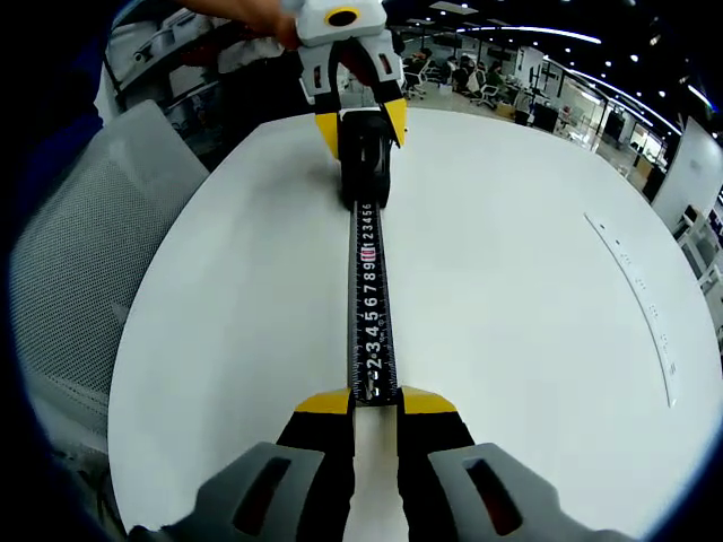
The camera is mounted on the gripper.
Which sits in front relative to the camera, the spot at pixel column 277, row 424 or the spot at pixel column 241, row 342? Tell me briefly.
The spot at pixel column 277, row 424 is closer.
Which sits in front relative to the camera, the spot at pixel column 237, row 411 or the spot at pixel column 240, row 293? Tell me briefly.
The spot at pixel column 237, row 411 is closer.
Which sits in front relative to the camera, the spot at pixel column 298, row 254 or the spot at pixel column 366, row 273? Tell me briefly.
The spot at pixel column 366, row 273 is closer.
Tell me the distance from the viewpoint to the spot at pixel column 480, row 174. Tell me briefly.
I'd say 27.7cm.
